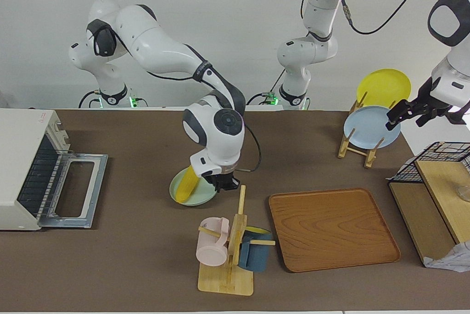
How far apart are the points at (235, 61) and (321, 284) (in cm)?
137.3
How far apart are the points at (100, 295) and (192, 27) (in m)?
1.394
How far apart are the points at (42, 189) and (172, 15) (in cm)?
111.2
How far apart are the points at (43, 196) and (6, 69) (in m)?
1.259
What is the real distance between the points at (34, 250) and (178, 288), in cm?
46.7
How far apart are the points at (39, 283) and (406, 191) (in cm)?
124.0
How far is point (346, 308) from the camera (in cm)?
79.1
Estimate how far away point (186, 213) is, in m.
0.957
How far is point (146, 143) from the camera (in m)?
1.135
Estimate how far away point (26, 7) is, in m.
1.445
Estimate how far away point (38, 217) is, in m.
0.894
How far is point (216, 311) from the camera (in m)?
0.783
